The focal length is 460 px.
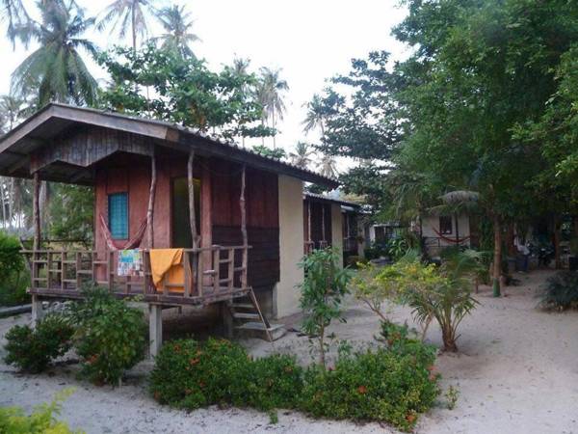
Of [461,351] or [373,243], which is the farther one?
[373,243]

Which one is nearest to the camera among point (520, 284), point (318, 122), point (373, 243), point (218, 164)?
point (218, 164)

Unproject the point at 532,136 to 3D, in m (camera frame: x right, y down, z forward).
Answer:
(3.09, -1.02, 5.85)

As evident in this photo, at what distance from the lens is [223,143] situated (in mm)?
8094

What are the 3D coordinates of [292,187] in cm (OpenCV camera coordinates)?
(9, -78, 1220)

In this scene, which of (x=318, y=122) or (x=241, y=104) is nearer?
(x=241, y=104)

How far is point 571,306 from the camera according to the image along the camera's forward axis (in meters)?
10.8

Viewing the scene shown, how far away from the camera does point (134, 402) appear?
6098 mm

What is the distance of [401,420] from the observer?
5.03 metres

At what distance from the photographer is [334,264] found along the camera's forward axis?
20.4 feet

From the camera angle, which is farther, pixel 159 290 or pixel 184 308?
pixel 184 308

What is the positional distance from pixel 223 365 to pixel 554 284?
9007 millimetres

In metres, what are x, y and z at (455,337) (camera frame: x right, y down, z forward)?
(3.15, 2.28, 8.73)

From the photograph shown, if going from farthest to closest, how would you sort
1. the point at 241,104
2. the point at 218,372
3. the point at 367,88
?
the point at 367,88
the point at 241,104
the point at 218,372

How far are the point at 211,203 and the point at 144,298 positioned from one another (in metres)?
2.32

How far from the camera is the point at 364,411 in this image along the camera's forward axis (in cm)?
522

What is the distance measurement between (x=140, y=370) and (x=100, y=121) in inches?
169

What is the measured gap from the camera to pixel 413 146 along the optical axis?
9.52 metres

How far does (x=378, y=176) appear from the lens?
856 inches

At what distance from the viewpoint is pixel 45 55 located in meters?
21.7

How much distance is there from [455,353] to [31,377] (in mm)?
6922

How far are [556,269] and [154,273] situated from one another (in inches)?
666

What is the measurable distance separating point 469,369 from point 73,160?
8.11 metres
